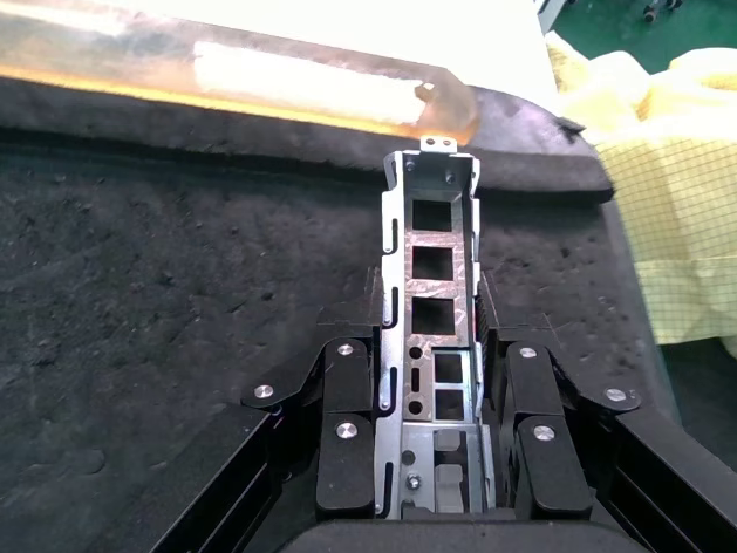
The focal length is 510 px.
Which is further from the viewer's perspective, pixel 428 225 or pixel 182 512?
pixel 428 225

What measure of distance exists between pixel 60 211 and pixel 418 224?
4.61 inches

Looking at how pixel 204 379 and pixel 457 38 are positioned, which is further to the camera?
pixel 457 38

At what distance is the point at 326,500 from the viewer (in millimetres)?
79

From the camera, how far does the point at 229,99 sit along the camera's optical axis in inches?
8.02

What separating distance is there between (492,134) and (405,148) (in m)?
0.055

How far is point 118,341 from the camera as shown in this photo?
15.4cm

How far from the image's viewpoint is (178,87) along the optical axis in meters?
0.201

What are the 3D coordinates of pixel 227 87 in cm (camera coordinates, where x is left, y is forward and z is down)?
(5.5, 20.6, -7.5)

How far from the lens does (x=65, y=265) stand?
16.1cm

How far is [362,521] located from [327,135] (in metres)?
0.159

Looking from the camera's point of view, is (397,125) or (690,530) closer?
(690,530)

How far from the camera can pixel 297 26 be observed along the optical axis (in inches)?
9.99

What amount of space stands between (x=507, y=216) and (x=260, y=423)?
15.0 centimetres

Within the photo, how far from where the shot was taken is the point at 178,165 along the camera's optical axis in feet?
0.611

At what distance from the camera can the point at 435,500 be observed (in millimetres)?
127

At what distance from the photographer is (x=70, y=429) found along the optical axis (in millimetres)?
141

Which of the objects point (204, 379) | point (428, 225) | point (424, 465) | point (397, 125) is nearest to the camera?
point (424, 465)

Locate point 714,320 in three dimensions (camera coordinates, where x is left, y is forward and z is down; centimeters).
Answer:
(-21.0, 29.4, 2.7)

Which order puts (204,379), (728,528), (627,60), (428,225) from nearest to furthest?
(728,528) → (204,379) → (428,225) → (627,60)

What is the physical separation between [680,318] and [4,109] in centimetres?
34.5

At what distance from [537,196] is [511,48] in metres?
0.132

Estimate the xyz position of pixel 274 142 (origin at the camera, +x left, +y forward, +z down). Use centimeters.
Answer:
(3.5, 19.4, -5.0)
